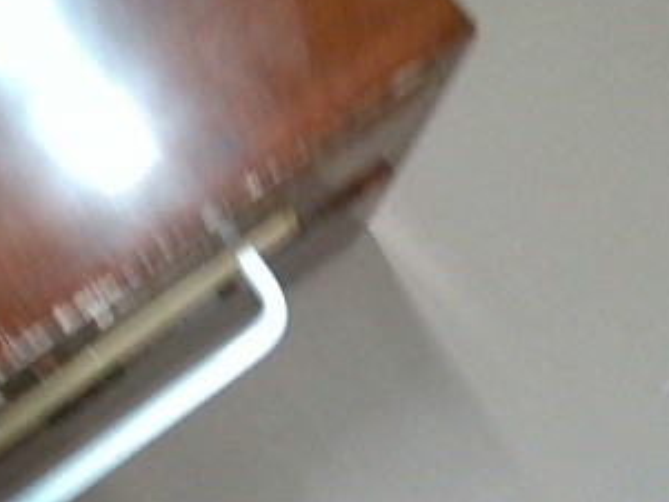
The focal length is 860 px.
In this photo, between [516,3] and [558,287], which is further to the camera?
[516,3]

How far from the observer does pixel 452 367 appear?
0.475 metres

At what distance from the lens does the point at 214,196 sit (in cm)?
26.0

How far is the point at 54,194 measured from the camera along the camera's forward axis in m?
0.253

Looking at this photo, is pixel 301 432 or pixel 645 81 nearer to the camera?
pixel 301 432

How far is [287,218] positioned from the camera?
317mm

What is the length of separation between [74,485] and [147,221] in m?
0.101

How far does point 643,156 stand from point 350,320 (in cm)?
19.4

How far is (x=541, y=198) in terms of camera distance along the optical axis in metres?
0.508

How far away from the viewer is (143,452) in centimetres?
43.8

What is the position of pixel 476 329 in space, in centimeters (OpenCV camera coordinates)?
(7.7, 4.4, 48.2)

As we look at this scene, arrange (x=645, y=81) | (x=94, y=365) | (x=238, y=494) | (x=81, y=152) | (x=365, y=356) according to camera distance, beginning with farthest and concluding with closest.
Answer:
(x=645, y=81)
(x=365, y=356)
(x=238, y=494)
(x=94, y=365)
(x=81, y=152)

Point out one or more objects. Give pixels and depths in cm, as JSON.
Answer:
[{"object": "handle", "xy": [103, 465], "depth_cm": 29.0}]

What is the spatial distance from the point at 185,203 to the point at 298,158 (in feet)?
0.122

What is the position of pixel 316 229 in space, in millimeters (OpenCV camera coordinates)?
(-9, -9, 383)

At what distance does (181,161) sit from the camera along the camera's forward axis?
0.261 m

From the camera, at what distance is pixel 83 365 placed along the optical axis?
0.935ft

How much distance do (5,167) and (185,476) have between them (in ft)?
0.772
